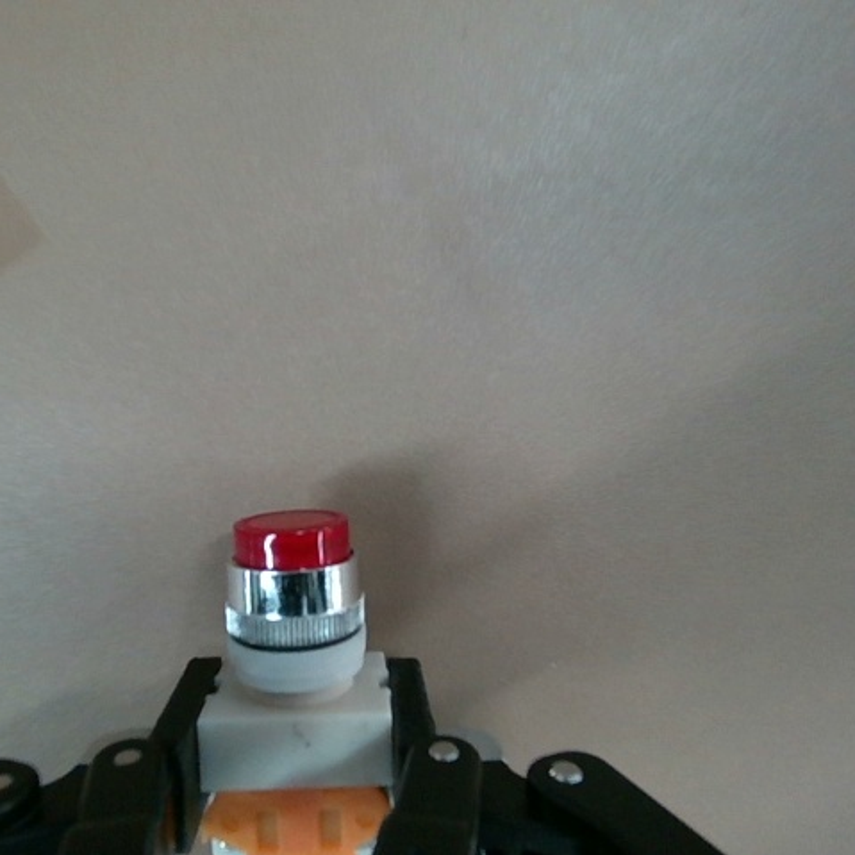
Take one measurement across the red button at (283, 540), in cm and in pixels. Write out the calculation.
Actual size: about 2.3 cm
Opposite edges: (234, 540), (348, 540)
Apparent size = 348 - 234 = 114 px
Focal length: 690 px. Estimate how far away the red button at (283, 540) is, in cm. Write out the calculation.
Depth = focal length * actual size / apparent size = 690 * 2.3 / 114 = 13.9 cm
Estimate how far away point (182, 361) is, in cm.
16.0
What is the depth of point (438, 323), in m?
0.159
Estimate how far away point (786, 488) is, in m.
0.161
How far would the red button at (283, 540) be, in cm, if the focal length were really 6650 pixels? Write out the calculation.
Depth = focal length * actual size / apparent size = 6650 * 2.3 / 114 = 134.2 cm
